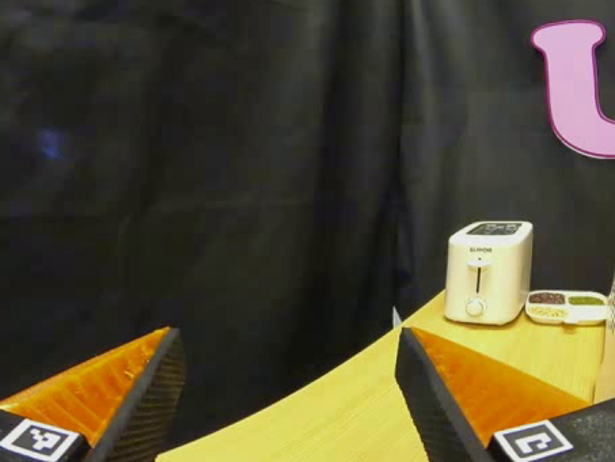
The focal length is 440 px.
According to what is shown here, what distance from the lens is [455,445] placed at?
8.6 cm

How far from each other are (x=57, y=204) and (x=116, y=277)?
123mm

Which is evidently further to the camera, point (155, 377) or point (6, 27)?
point (6, 27)

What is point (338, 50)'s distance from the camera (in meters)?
0.730

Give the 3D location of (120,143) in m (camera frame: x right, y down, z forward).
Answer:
(-0.218, -0.108, 0.461)

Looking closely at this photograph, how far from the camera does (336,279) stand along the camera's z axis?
806 mm

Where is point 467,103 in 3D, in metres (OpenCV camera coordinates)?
(0.338, -0.286, 0.823)

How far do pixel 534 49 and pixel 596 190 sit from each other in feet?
1.100

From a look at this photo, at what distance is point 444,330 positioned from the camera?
661 millimetres

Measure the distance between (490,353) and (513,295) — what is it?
13.6cm

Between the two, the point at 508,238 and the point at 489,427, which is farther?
the point at 508,238

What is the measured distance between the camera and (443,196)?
35.10 inches

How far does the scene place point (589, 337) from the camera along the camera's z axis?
551 millimetres

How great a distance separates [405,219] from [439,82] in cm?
34.8

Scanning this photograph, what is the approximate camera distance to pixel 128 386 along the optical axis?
10.6 centimetres

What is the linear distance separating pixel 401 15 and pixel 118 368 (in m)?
0.984

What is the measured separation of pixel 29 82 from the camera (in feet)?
1.200

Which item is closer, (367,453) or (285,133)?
(367,453)

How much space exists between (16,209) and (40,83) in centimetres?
15.7

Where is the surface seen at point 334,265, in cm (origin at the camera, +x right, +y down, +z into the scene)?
(5.0, 7.4, 79.8)

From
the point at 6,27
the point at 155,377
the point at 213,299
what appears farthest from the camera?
the point at 213,299

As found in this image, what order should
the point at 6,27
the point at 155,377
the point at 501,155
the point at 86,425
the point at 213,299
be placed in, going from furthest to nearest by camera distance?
the point at 501,155
the point at 213,299
the point at 6,27
the point at 155,377
the point at 86,425

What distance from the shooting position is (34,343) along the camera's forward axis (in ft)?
1.369
